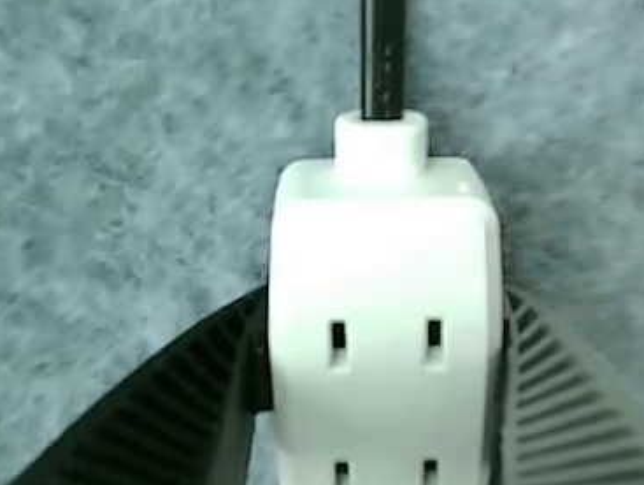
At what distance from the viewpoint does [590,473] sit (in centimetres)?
8.7

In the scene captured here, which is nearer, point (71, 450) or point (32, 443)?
point (71, 450)

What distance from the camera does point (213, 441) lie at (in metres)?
0.097

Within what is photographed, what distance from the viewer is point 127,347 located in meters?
0.164

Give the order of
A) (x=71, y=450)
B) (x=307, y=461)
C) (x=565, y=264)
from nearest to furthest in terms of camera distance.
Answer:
(x=71, y=450)
(x=307, y=461)
(x=565, y=264)

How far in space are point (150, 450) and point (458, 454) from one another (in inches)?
1.86

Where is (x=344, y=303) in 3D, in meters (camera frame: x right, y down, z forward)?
(0.003, 0.008, 0.111)

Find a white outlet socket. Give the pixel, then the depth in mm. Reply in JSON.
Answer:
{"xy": [381, 264], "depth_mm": 110}

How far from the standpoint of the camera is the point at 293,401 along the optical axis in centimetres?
11.6

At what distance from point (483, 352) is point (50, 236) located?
8.6 cm

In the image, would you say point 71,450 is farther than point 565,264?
No

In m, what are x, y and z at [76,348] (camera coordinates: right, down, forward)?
(-0.050, 0.021, 0.165)

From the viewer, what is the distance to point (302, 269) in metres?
0.111

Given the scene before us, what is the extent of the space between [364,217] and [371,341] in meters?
0.017

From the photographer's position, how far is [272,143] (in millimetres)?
143

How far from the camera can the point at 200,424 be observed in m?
0.099

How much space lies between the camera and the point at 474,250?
0.361 feet
